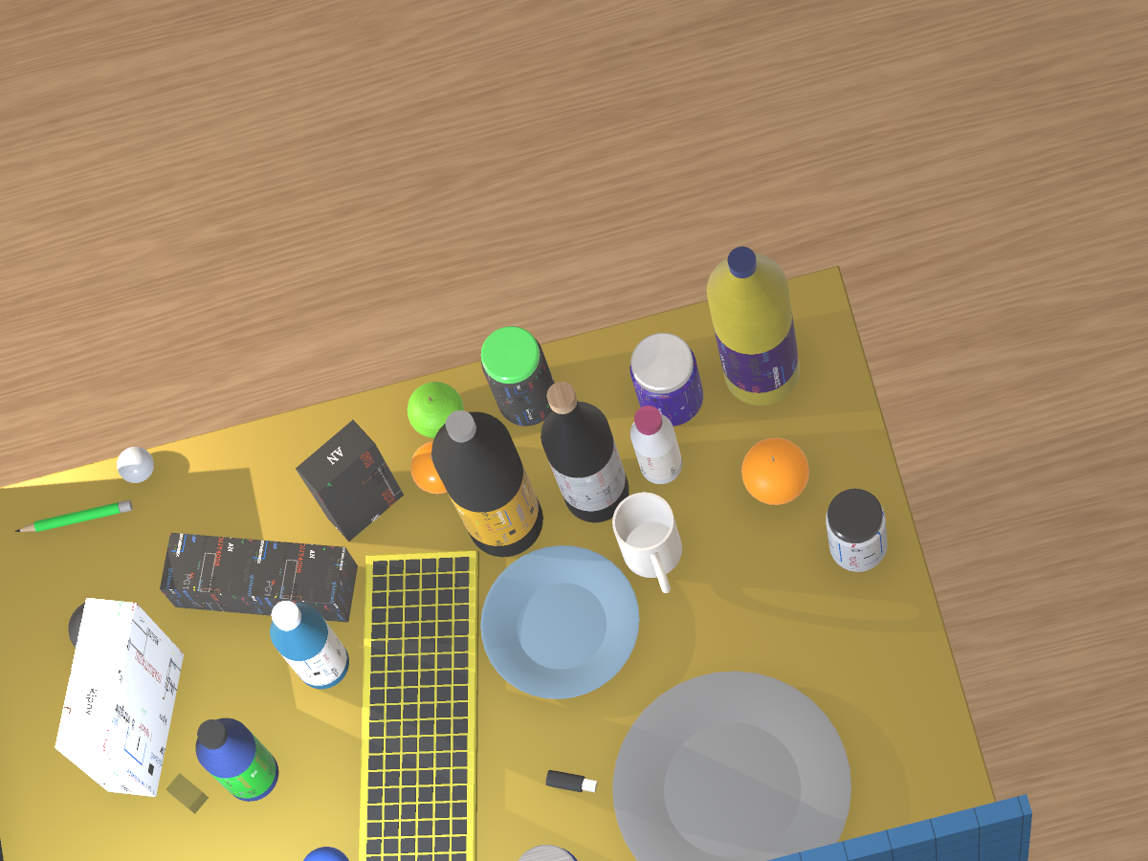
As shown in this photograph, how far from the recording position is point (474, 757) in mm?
3082

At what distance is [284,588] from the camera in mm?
3123

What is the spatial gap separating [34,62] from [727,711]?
5.779ft

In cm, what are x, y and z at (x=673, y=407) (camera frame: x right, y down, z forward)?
(11.2, -2.7, 314.6)

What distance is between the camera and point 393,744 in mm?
3096

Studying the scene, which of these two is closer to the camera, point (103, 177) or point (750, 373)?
point (750, 373)

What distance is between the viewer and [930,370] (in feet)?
12.679

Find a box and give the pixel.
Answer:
[350, 480]

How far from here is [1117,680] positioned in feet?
12.052

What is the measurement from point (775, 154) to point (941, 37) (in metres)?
0.302

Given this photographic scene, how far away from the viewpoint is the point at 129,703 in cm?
300.9

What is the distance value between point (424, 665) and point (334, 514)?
198 mm

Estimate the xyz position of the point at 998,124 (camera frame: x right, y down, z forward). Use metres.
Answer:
(0.609, -0.438, 3.986)

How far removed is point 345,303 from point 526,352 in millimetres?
961

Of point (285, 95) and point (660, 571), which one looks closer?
point (660, 571)

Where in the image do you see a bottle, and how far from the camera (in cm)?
[655,446], 308.1 cm

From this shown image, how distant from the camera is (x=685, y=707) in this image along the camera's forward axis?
3072 mm

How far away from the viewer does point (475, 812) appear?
3063mm
